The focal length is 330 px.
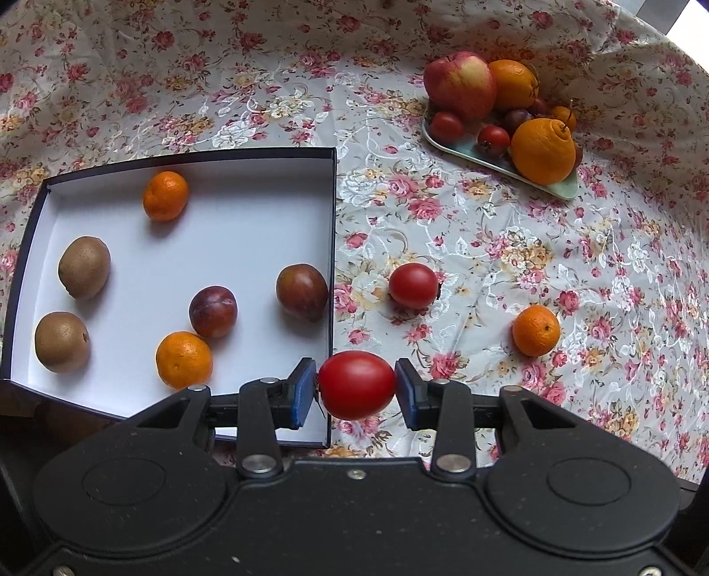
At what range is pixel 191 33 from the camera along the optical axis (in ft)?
0.862

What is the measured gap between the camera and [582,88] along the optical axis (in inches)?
10.80

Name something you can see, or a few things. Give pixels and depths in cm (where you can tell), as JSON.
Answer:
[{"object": "back wall", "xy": [251, 165], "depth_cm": 24.7}, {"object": "flowered tablecloth", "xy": [488, 248], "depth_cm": 26.8}, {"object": "held tomato", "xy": [357, 384], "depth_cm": 13.0}, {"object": "pale green plate", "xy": [563, 185]}]

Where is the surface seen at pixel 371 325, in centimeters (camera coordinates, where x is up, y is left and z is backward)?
(-2.7, -1.0, -24.3)

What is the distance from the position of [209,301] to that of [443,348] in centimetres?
17.1

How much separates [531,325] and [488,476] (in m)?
0.201

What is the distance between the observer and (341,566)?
3.6cm

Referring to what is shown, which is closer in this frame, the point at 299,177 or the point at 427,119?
the point at 299,177

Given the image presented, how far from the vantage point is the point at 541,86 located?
30.2 cm

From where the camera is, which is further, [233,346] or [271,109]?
[271,109]

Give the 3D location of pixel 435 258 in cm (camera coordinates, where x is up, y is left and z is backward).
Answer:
(2.4, -6.3, -26.3)

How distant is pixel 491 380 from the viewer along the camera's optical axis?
236 millimetres

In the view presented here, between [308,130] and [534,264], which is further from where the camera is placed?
[308,130]

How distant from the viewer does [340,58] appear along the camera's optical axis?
33.4 centimetres

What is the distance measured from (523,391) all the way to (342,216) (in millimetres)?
208

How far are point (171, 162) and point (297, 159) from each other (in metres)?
0.110

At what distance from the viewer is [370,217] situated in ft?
0.884

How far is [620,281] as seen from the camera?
272mm
